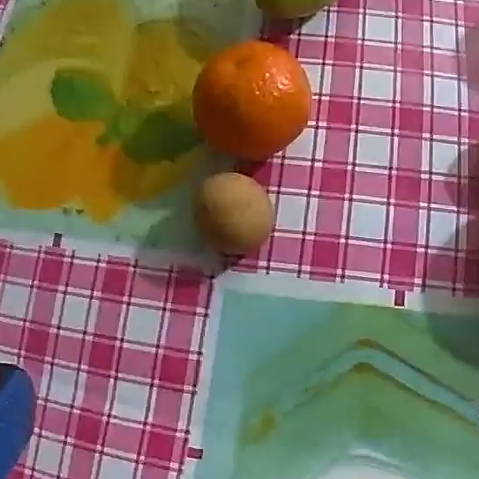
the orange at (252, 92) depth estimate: 165 millimeters.
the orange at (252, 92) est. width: 38 millimeters.
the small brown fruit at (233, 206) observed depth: 166 millimeters.
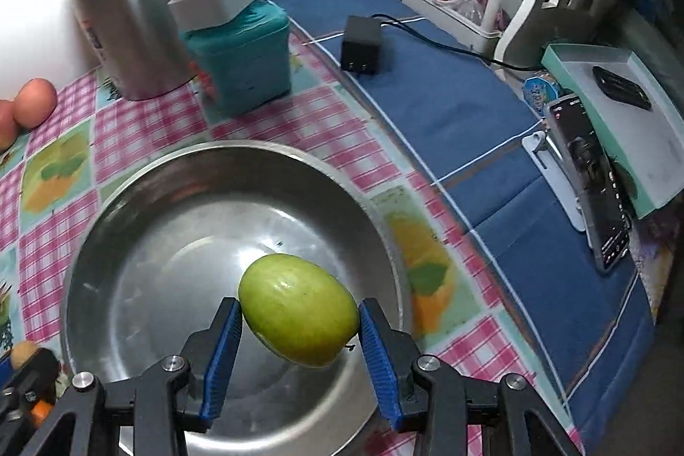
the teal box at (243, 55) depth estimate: 211 millimeters.
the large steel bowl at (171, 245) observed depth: 219 millimeters.
